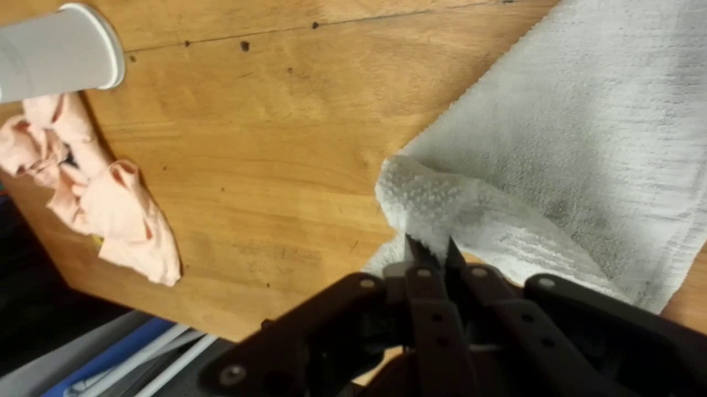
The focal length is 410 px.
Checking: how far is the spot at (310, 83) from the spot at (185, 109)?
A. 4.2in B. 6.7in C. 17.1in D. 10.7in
B
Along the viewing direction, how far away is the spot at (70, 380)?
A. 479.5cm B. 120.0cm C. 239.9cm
B
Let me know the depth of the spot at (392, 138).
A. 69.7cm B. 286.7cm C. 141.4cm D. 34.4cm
D
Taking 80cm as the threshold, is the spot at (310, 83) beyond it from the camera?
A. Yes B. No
B
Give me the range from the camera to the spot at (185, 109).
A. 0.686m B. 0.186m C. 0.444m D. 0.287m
C
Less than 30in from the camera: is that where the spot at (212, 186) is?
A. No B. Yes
B
